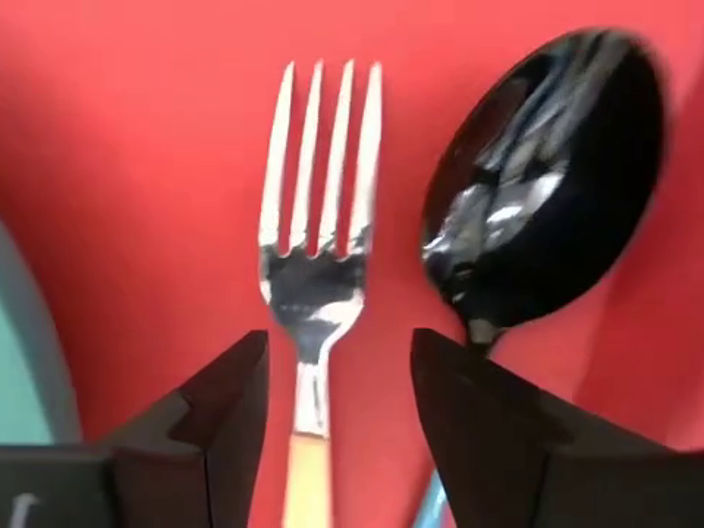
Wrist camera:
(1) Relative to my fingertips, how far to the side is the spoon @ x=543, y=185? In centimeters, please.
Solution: Roughly 3.3 centimeters to the right for the spoon @ x=543, y=185.
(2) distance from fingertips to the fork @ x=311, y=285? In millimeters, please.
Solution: 16 millimeters in a straight line.
